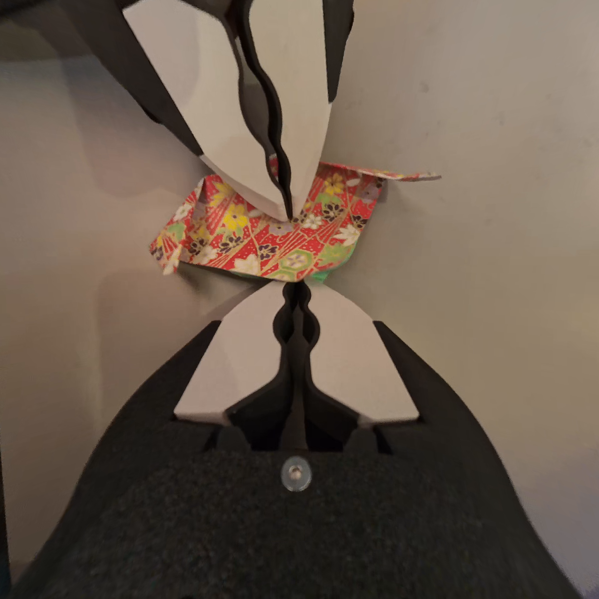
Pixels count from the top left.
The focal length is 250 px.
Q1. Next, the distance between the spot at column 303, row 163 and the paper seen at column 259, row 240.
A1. 4.8 cm

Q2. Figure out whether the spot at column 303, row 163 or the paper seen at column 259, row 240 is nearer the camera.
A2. The spot at column 303, row 163

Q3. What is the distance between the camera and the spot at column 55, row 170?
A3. 14.3 cm

